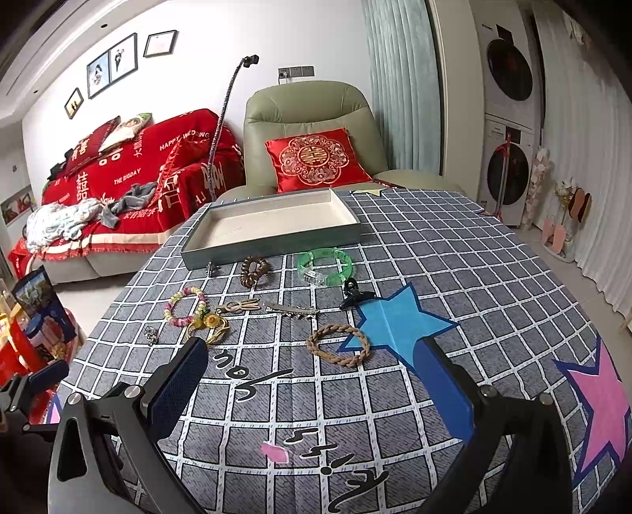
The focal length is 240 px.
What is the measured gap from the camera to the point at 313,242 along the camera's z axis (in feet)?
1.231

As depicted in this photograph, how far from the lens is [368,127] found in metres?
1.174

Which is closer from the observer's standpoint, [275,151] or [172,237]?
[172,237]

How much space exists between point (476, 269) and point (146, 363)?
0.462 metres

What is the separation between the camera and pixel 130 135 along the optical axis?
4.075 ft

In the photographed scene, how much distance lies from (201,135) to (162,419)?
174.6 centimetres

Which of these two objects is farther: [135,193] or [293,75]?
[293,75]

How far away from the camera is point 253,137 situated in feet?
3.796

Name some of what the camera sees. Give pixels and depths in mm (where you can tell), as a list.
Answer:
- silver hair clip [291,309]: 271 mm
- shallow grey tray [273,241]: 363 mm
- braided rope bracelet [339,345]
- green bangle [326,267]
- brown bead bracelet [255,270]
- flower [211,320]: 264 mm

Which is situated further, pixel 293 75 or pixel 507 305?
pixel 293 75

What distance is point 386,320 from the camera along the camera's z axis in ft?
0.823

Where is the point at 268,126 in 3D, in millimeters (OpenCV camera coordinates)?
(-224, -782, 1149)

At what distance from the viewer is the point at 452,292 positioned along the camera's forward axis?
27.1 cm

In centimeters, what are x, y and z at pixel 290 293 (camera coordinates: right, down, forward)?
(-2.3, 3.0, 30.2)

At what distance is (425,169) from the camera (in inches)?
41.45

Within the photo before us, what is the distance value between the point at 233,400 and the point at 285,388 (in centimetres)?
4.9

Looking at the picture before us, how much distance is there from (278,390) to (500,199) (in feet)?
5.368

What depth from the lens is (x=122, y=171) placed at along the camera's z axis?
136.4 centimetres
